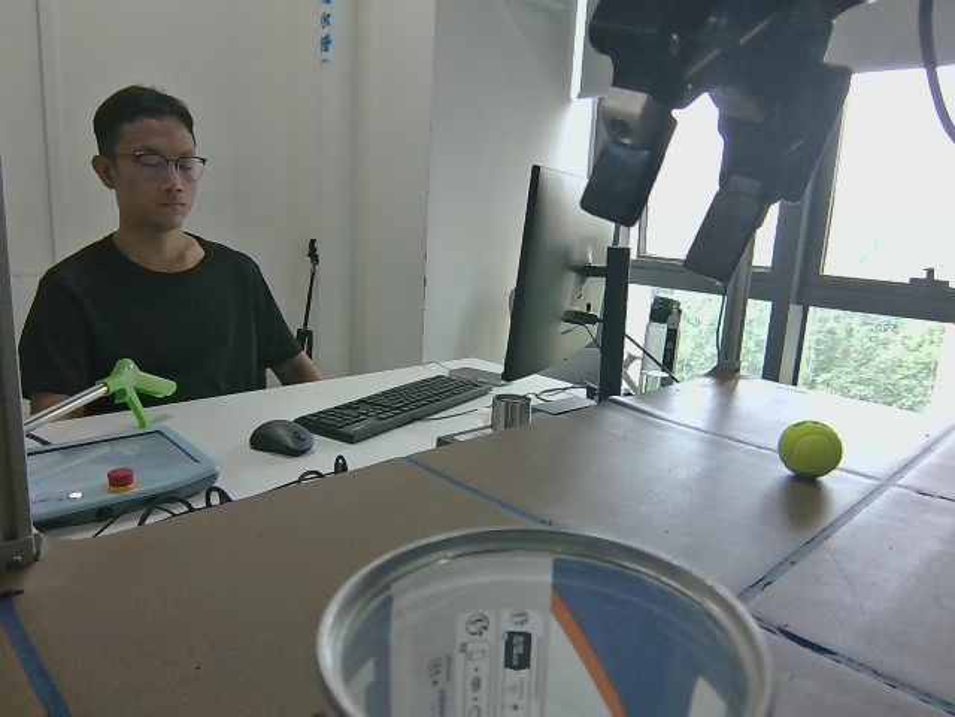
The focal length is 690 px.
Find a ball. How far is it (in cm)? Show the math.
Pixel: (811, 447)
Edge pixels: (807, 476), (813, 421)
Span in the image = sqrt((813 - 807)^2 + (476 - 421)^2) = 55 px
Real span ≈ 6.3 cm
Distance = focal length * real span / span in the image = 690 * 6.3 / 55 = 79.0 cm
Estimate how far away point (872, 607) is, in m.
0.529
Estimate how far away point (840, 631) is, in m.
0.495
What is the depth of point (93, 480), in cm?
87.5
